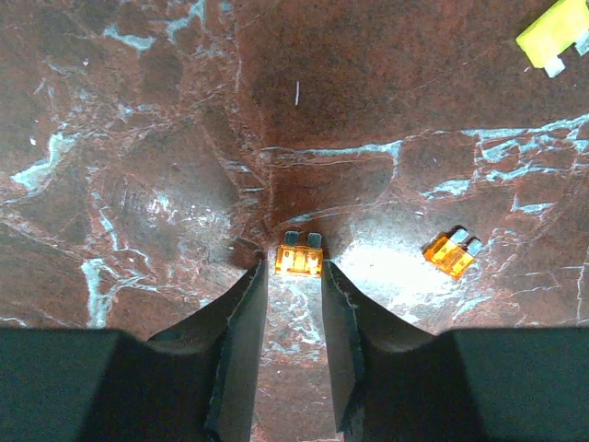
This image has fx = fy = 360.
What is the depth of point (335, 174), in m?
0.132
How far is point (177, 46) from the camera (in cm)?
11.1
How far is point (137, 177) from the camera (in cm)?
13.1
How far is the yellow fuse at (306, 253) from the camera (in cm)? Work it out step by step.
Actual span ≈ 1.8 cm
Edge pixels: (278, 251), (322, 255)
Span in the image = √((322 − 278)² + (255 − 251)²) = 44 px
Depth = focal length × actual span ÷ span in the image = 360 × 1.8 ÷ 44 = 14.7 cm
